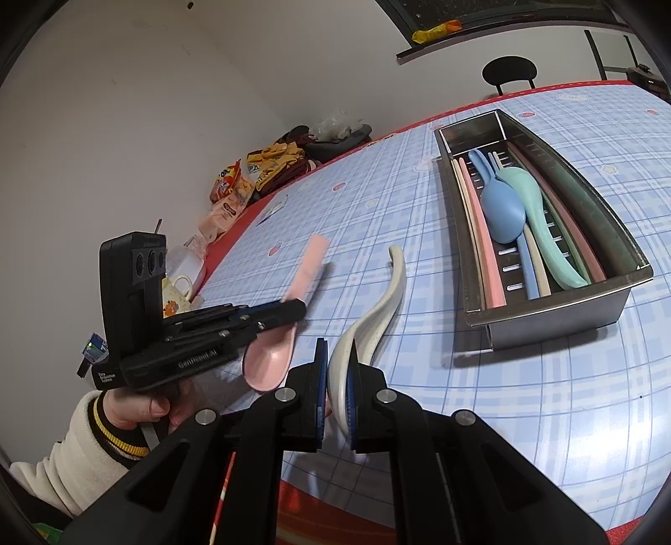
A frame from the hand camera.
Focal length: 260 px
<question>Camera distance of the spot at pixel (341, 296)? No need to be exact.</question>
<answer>23 cm</answer>
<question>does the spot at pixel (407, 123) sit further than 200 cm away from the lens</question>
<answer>no</answer>
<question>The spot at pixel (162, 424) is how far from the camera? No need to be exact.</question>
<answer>15 cm</answer>
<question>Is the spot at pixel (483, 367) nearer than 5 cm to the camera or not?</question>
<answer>no</answer>
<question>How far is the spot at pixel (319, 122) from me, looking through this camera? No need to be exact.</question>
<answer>122 cm</answer>
